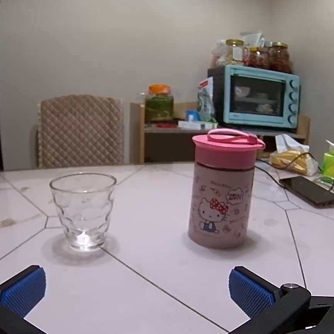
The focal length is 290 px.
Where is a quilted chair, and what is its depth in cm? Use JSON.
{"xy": [80, 130], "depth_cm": 134.8}
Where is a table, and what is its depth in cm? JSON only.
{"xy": [136, 283], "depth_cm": 30.5}
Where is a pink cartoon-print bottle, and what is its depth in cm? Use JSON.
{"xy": [220, 206], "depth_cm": 35.2}
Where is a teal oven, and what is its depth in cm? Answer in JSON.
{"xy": [255, 101], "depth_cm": 129.9}
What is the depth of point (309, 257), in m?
0.34
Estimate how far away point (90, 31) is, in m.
1.32
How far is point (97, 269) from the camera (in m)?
0.33
